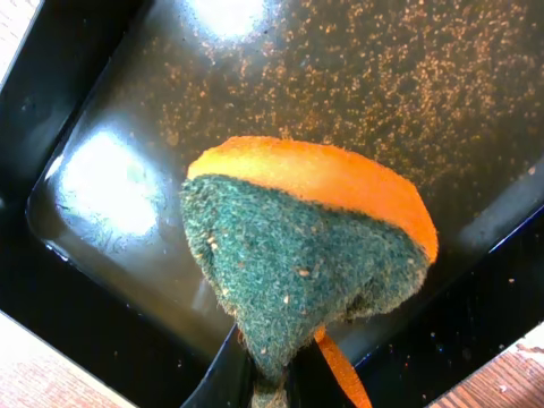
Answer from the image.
front-most of the black metal rectangular pan at (x=364, y=68), the orange-and-green scouring sponge at (x=305, y=249): The orange-and-green scouring sponge.
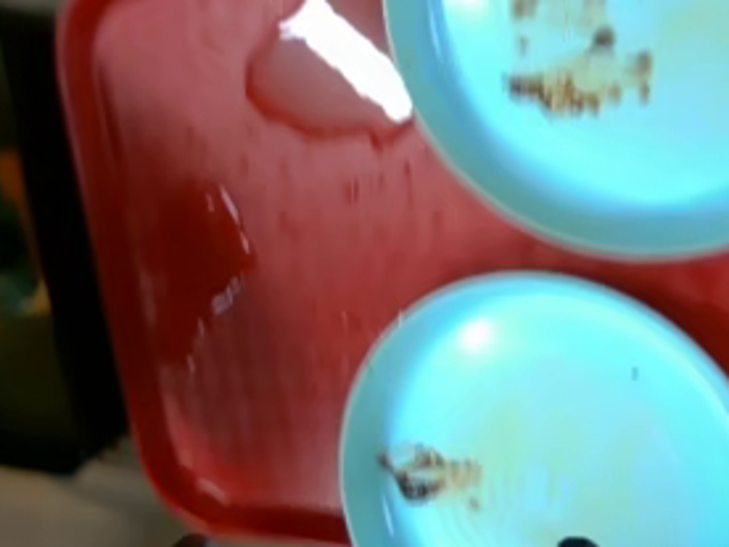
front-most of the surface at (x=725, y=461), the surface at (x=252, y=59): The surface at (x=725, y=461).
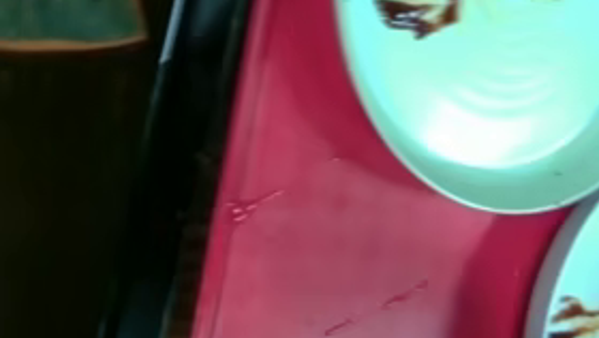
front-most of the tray at (x=313, y=262), the surface at (x=101, y=97): The surface at (x=101, y=97).
